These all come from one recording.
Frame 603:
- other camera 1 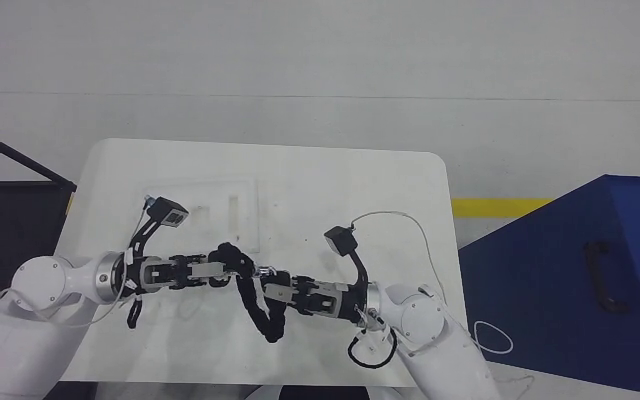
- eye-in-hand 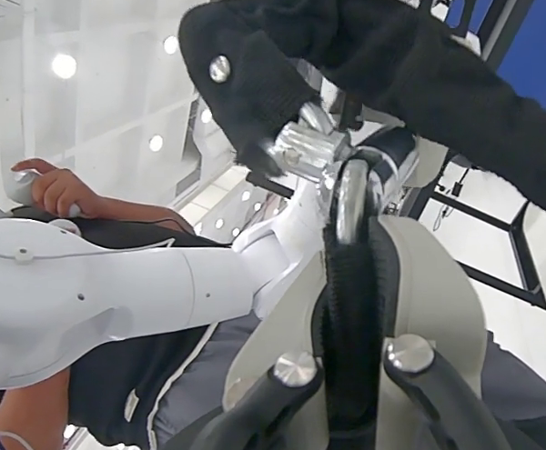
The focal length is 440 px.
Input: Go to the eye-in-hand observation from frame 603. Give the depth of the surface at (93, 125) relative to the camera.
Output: 511.7 centimetres
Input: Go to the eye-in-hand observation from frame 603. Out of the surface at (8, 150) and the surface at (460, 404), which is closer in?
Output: The surface at (460, 404)
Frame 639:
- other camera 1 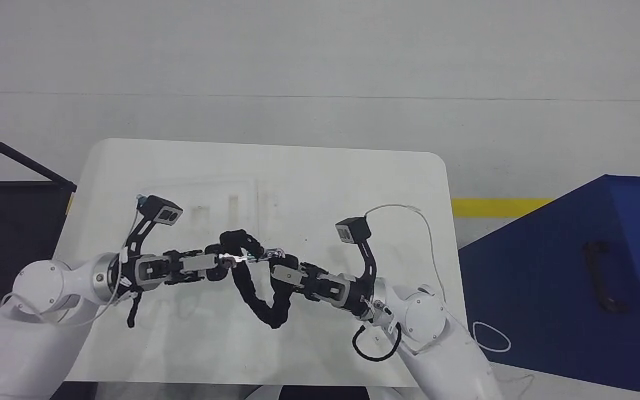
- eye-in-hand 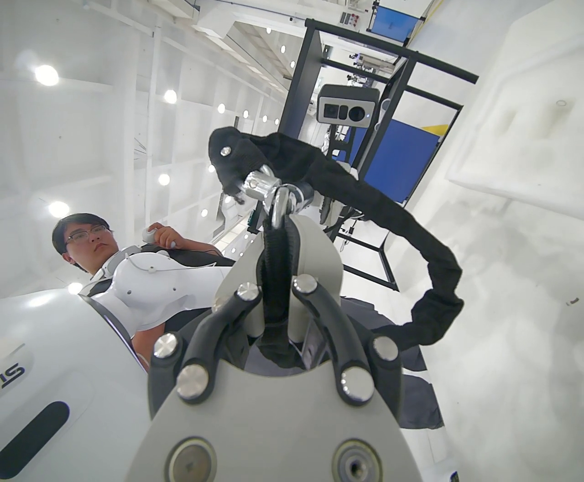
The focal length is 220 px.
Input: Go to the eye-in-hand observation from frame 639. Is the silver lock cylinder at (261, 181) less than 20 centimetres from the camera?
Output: Yep
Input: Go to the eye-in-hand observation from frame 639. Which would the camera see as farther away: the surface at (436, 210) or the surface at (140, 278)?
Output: The surface at (436, 210)
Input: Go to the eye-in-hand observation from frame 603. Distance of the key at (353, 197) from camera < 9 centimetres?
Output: Nope
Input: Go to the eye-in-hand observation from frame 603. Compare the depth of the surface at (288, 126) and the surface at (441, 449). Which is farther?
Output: The surface at (288, 126)
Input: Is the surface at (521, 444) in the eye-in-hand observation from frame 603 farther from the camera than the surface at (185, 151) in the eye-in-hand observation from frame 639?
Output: Nope
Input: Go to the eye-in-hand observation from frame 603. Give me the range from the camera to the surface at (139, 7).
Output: 506.3 centimetres
